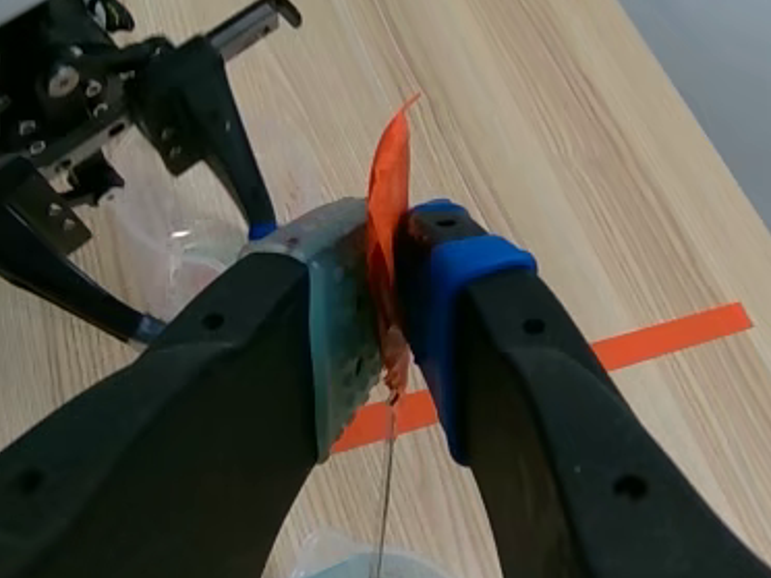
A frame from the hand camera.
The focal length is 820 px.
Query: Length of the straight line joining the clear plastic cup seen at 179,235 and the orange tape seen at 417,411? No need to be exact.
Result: 16 cm.
